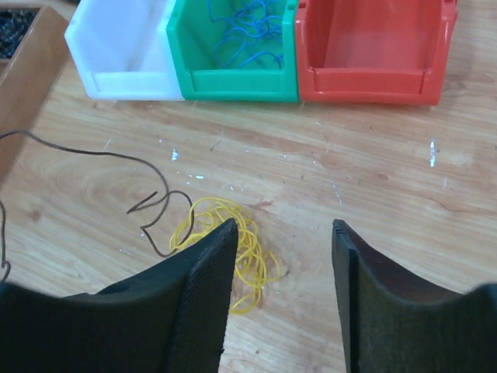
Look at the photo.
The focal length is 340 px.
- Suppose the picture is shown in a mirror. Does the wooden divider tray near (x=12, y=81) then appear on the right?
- Yes
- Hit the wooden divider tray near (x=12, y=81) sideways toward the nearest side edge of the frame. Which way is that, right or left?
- Left
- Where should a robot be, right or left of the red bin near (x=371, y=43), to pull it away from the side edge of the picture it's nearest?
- Left
